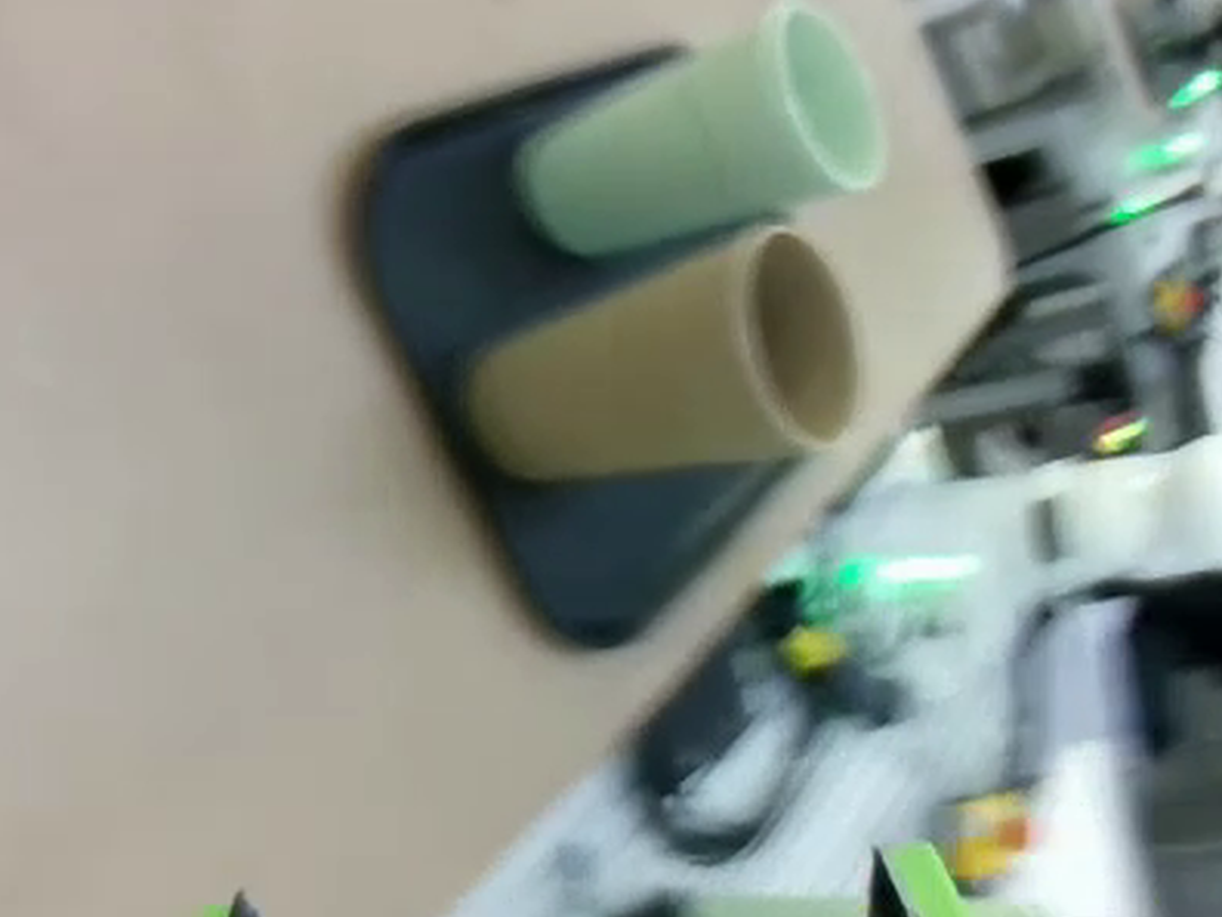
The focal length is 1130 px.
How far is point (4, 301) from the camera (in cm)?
35.9
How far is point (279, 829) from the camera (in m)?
0.405
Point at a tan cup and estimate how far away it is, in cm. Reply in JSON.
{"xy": [720, 359], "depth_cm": 38.6}
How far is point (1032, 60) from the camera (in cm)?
272.6
